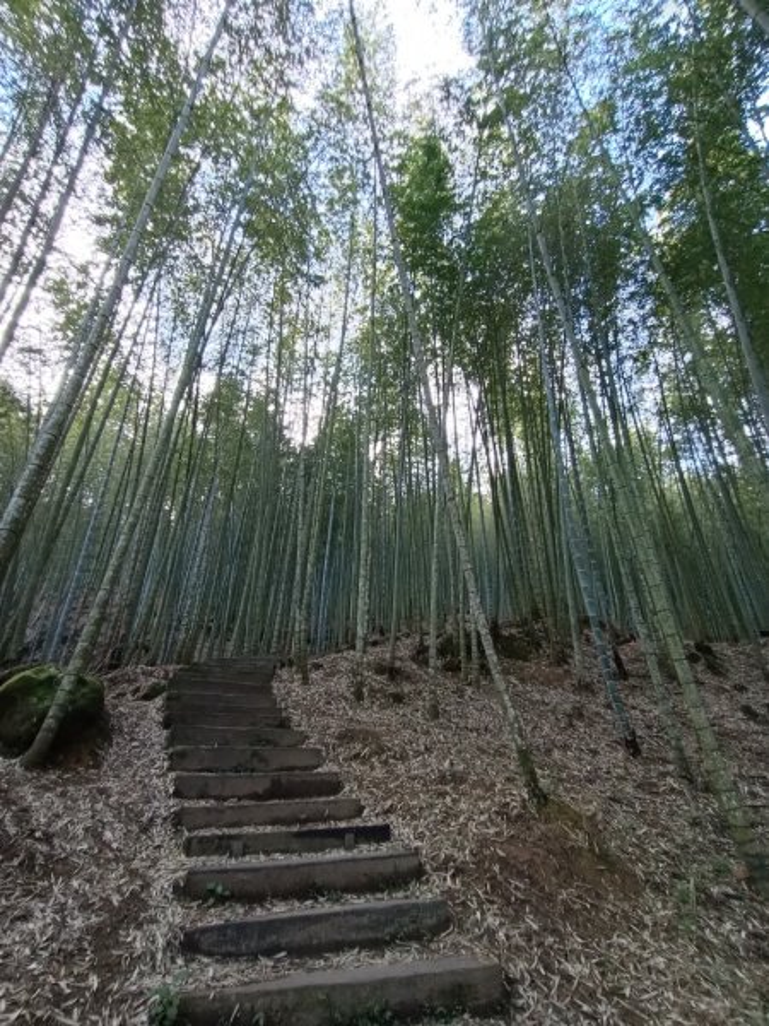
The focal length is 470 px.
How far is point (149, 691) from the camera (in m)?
4.76
